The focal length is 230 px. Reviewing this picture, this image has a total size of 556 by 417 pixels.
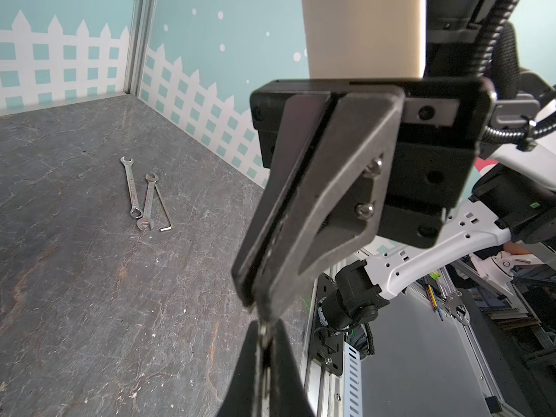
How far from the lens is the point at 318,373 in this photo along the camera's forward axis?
42.4 centimetres

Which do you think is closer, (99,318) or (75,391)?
(75,391)

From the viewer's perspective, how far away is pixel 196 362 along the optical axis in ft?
1.093

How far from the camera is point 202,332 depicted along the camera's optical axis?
362 mm

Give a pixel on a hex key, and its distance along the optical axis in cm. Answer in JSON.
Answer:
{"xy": [164, 211], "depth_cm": 46.6}

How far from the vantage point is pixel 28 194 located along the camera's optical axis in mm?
347

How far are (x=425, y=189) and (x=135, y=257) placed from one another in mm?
417

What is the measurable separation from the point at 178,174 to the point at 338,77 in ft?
1.741

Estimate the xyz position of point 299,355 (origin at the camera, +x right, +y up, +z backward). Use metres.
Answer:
(0.036, -0.245, -0.426)

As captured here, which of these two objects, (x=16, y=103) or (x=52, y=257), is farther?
(x=16, y=103)

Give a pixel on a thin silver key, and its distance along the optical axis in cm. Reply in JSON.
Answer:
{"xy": [264, 332], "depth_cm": 7.9}

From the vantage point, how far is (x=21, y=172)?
362 millimetres

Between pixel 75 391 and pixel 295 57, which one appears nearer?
pixel 75 391

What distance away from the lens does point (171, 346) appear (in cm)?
32.9

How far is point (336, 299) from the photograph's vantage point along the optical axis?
45.9 centimetres

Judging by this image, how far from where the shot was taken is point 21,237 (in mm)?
309

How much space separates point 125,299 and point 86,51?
57.3cm

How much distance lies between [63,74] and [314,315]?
2.521 feet

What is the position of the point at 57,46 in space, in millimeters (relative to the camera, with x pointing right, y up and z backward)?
(-482, 330, -466)
